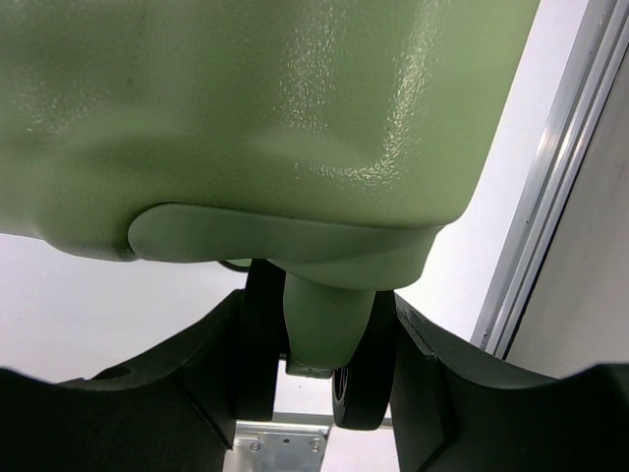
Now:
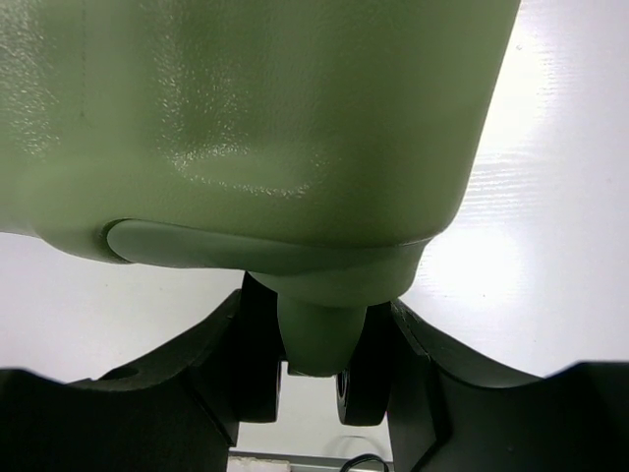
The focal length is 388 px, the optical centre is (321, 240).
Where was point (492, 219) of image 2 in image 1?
hidden
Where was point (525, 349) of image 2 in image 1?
hidden
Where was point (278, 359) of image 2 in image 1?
on the gripper
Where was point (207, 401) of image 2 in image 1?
on the gripper
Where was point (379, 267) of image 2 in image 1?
moved
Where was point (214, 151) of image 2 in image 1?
moved
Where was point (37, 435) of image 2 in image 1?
on the gripper
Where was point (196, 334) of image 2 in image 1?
on the gripper
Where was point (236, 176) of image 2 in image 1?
moved
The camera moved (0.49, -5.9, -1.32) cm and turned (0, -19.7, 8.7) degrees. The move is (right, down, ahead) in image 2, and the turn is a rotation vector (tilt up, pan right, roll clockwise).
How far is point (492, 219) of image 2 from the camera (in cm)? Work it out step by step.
Match in image 1: hidden, so can't triangulate
Estimated depth ≈ 29.2 cm
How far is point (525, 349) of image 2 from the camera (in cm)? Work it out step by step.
Match in image 1: hidden, so can't triangulate
Estimated depth ≈ 32.6 cm
